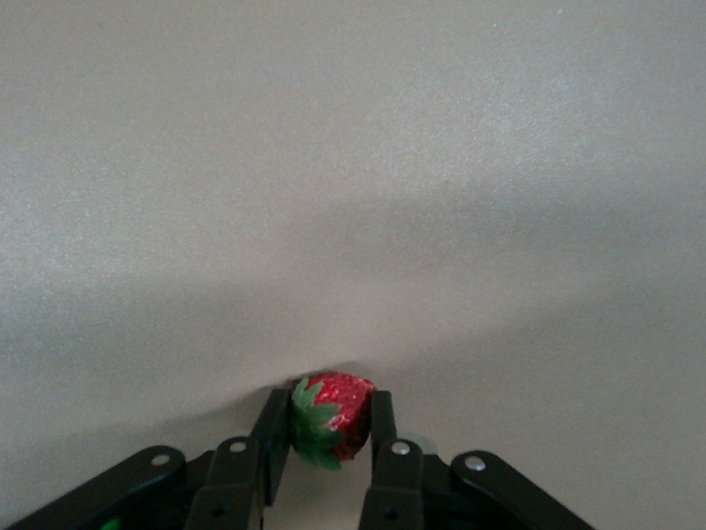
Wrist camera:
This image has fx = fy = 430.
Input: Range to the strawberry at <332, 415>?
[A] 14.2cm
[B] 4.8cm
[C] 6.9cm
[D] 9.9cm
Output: [A]
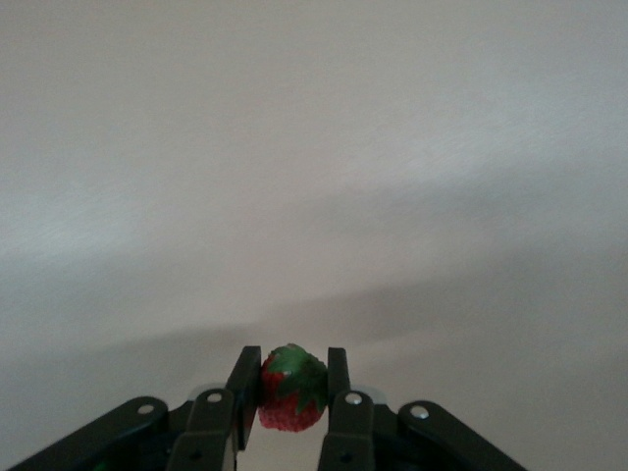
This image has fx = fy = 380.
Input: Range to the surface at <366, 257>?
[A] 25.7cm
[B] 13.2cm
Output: [A]
